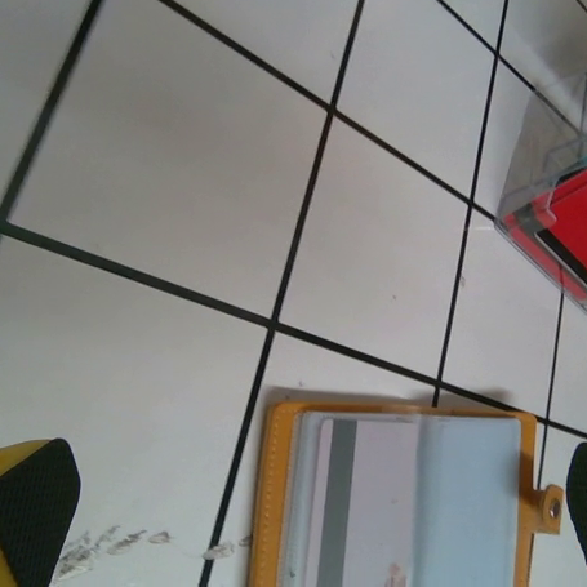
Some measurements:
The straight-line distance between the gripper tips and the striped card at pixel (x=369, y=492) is thirteen centimetres.
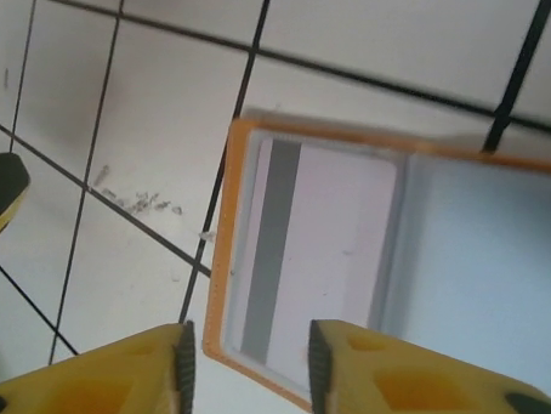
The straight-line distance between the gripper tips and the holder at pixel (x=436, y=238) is eight centimetres.
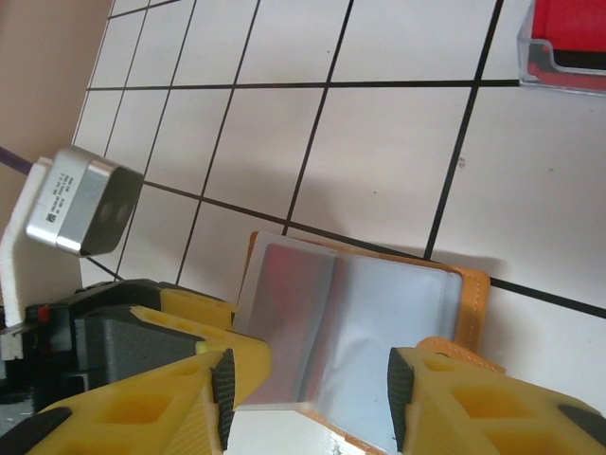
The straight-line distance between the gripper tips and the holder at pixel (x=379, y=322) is eleven centimetres.
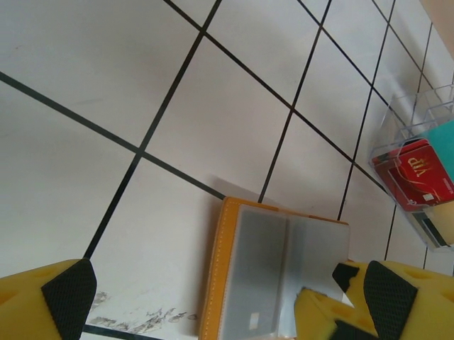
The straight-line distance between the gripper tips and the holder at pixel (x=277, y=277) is thirteen centimetres.
